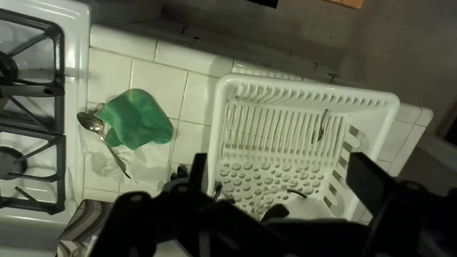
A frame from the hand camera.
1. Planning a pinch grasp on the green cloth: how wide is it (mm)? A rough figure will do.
roughly 137 mm
